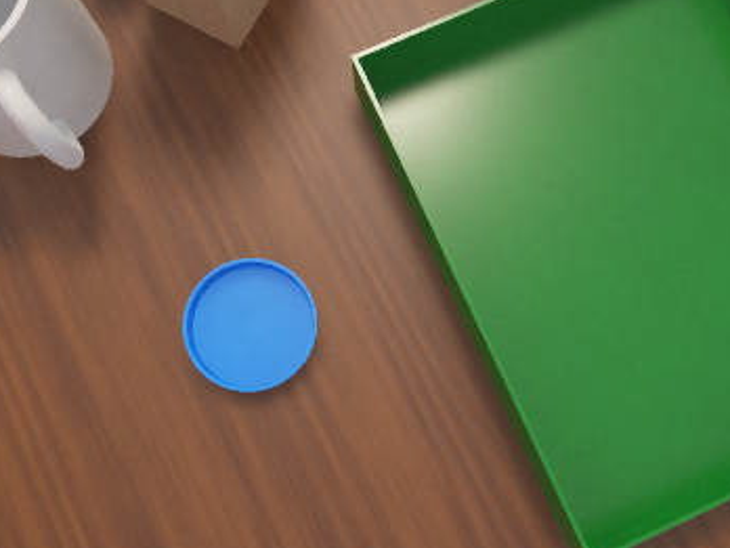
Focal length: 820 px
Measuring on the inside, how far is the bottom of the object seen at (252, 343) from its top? 0.7 cm
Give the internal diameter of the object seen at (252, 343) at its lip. 5.3 cm
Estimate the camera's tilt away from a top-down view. 11°
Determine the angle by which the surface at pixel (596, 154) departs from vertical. 90°
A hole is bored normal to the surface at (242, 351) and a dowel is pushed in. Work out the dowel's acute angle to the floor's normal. 0°
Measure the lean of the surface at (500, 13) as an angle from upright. 0°
